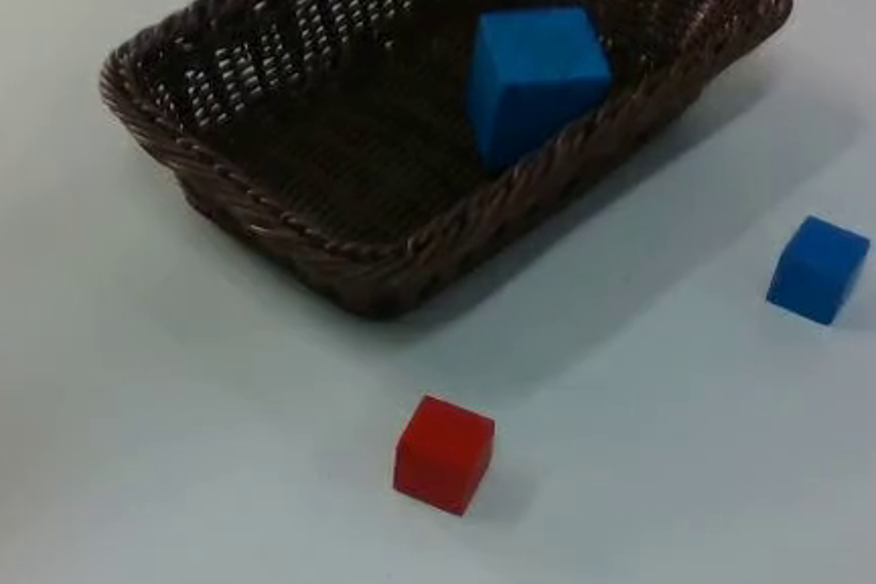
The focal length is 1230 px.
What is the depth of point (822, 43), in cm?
67.4
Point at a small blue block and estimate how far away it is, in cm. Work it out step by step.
Pixel: (816, 268)
Opposite edges: (799, 314), (836, 226)
Apparent size = sqrt((836 - 799)^2 + (314 - 226)^2) = 95 px
True size: about 4.0 cm
Depth = focal length * true size / apparent size = 1230 * 4.0 / 95 = 51.8 cm
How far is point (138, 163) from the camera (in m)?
0.62
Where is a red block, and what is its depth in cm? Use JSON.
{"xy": [445, 455], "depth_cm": 45.6}
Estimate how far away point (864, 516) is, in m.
0.47
